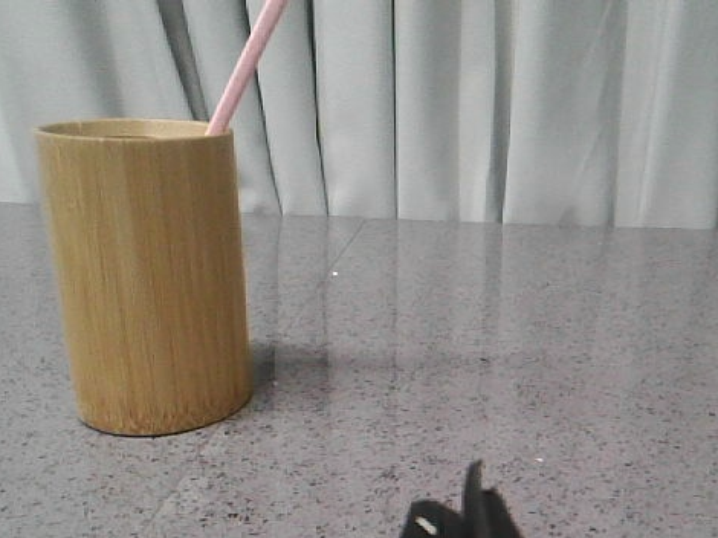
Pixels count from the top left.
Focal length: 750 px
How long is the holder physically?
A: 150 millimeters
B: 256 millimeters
A
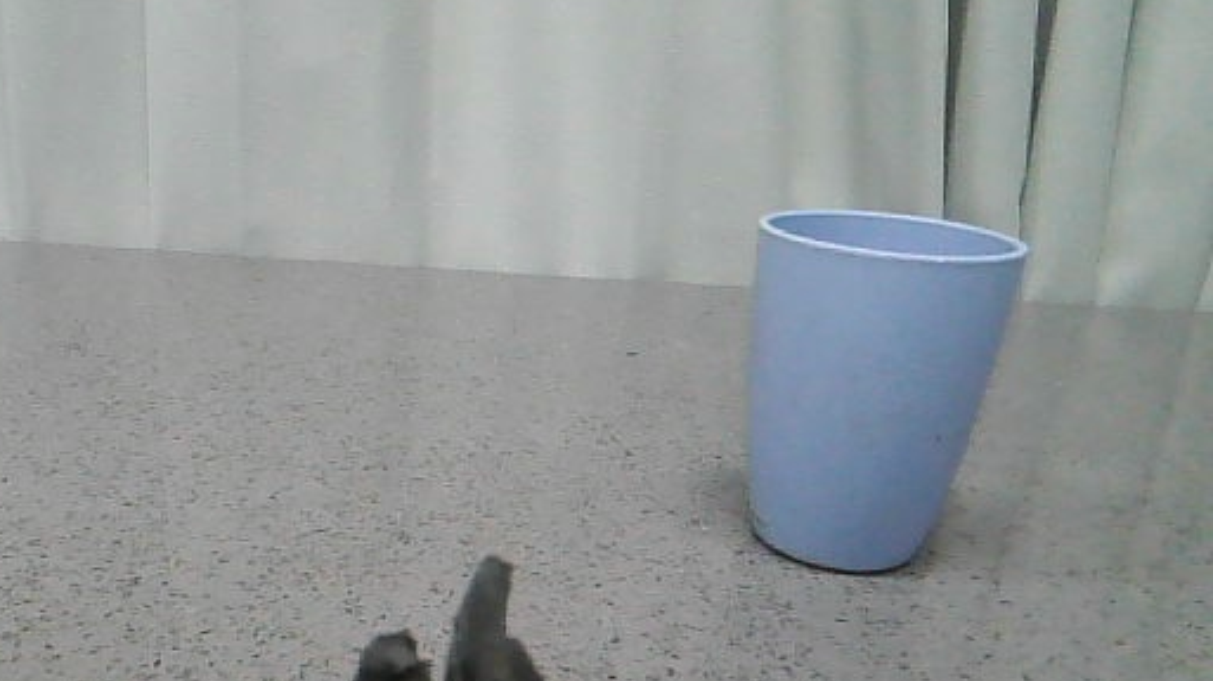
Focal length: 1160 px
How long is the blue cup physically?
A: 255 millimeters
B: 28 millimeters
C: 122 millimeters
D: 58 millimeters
C
